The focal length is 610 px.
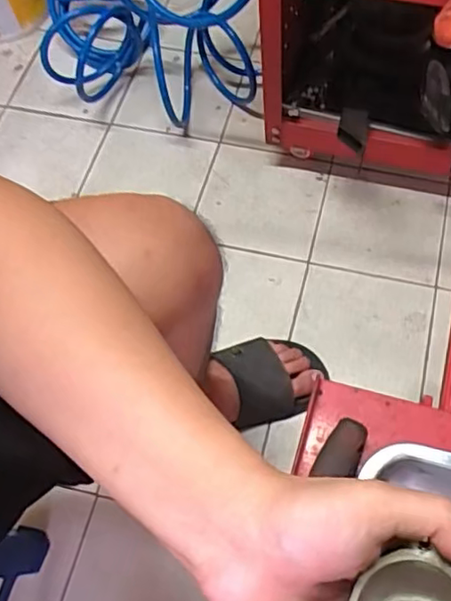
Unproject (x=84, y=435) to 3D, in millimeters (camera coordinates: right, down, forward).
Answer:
(-67, 64, 304)

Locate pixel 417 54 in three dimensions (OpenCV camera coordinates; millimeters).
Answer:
(306, -392, 946)

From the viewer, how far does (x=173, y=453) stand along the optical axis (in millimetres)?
285

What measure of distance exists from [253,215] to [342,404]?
520 millimetres

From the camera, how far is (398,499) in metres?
0.259

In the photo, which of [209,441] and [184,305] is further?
[184,305]

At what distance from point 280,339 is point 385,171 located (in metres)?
0.350

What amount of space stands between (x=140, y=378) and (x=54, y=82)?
95.3 cm

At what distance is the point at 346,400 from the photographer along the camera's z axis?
1.685 feet

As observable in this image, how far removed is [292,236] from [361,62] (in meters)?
0.295

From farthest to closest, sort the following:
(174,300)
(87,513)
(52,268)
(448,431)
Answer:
(87,513) > (448,431) > (174,300) > (52,268)

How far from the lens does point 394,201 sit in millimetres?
982

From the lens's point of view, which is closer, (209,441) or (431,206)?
(209,441)

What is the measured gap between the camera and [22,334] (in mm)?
313

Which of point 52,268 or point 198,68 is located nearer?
point 52,268

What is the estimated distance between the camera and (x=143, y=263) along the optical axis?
0.387 meters

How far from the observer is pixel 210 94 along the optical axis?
1.104 meters

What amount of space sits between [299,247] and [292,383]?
23.8 cm

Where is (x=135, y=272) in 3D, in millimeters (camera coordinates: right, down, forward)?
(-54, -17, 387)

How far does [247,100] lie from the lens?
3.587 feet

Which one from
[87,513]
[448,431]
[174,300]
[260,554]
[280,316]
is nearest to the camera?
[260,554]

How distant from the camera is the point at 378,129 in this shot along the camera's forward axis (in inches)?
35.88

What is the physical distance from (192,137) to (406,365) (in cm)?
53.8
